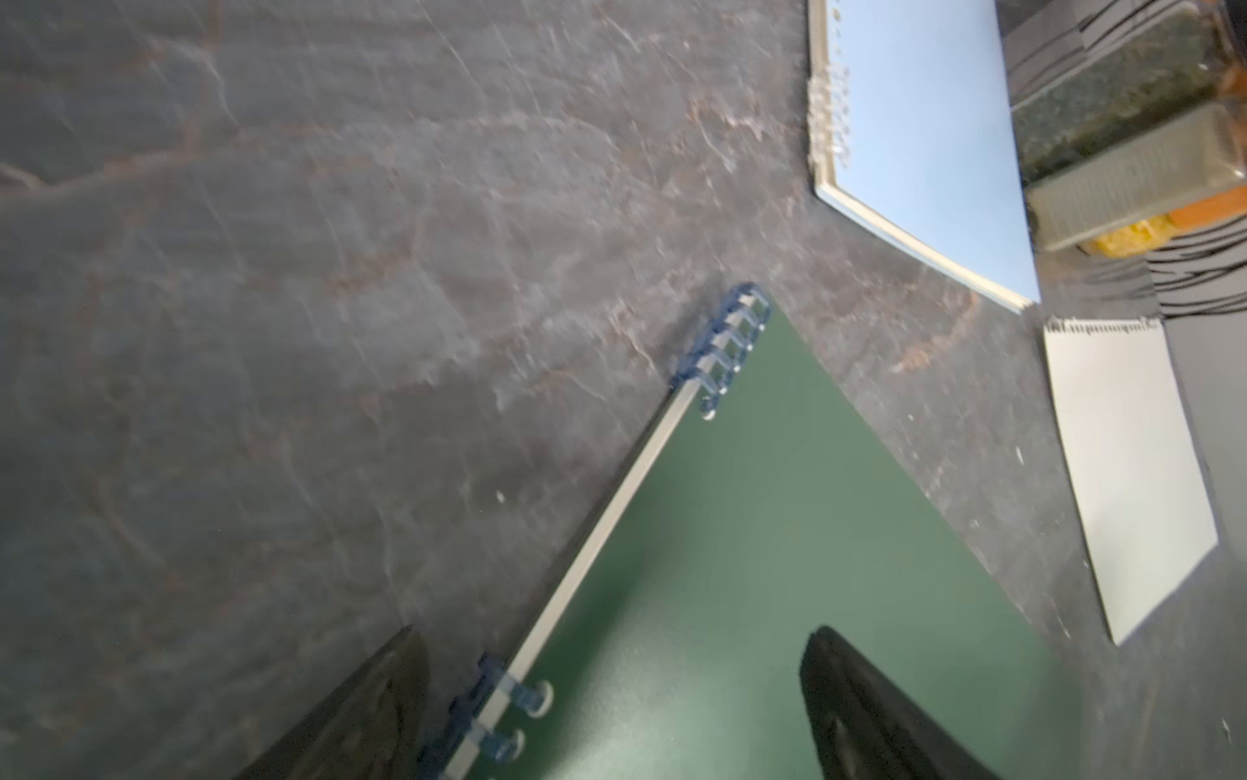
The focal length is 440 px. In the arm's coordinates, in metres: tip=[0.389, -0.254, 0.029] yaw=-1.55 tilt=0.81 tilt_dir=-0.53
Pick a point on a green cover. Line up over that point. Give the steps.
Green cover: pixel (776, 541)
Where the gripper would land: (578, 615)
Offset right in the image ≈ 0.072 m
Offset up in the image ≈ 0.013 m
Image right, in the arm's axes = (cos(yaw), sin(yaw)) = (cos(-1.55), sin(-1.55)) = (0.021, -1.000)
Image up, in the arm's axes = (-sin(yaw), cos(yaw)) = (1.000, 0.021)
Move = offset right × image right + offset up × image up = 0.072 × (0.021, -1.000) + 0.013 × (1.000, 0.021) = (0.015, -0.072) m
New position = tip + move = (0.389, -0.254) + (0.015, -0.072) = (0.404, -0.326) m
Distance to move = √(0.015² + (-0.072)²) = 0.074 m
Lined up before moving (within 0.02 m)? 0.074 ≥ 0.02, so no
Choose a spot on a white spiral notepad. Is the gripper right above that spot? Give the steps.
White spiral notepad: pixel (1133, 485)
Where the gripper would land: (578, 615)
Offset right in the image ≈ 0.417 m
Offset up in the image ≈ 0.029 m
Image right, in the arm's axes = (cos(yaw), sin(yaw)) = (cos(-1.55), sin(-1.55)) = (0.021, -1.000)
Image up, in the arm's axes = (-sin(yaw), cos(yaw)) = (1.000, 0.021)
Move = offset right × image right + offset up × image up = 0.417 × (0.021, -1.000) + 0.029 × (1.000, 0.021) = (0.038, -0.416) m
New position = tip + move = (0.389, -0.254) + (0.038, -0.416) = (0.427, -0.670) m
Distance to move = √(0.038² + (-0.416)²) = 0.418 m
Lined up (within 0.02 m)? 0.418 ≥ 0.02, so no
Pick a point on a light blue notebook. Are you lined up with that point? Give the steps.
Light blue notebook: pixel (932, 136)
Where the gripper would land: (578, 615)
Offset right in the image ≈ 0.199 m
Offset up in the image ≈ 0.205 m
Image right, in the arm's axes = (cos(yaw), sin(yaw)) = (cos(-1.55), sin(-1.55)) = (0.021, -1.000)
Image up, in the arm's axes = (-sin(yaw), cos(yaw)) = (1.000, 0.021)
Move = offset right × image right + offset up × image up = 0.199 × (0.021, -1.000) + 0.205 × (1.000, 0.021) = (0.209, -0.195) m
New position = tip + move = (0.389, -0.254) + (0.209, -0.195) = (0.598, -0.449) m
Distance to move = √(0.209² + (-0.195)²) = 0.286 m
Lined up (within 0.02 m)? 0.286 ≥ 0.02, so no
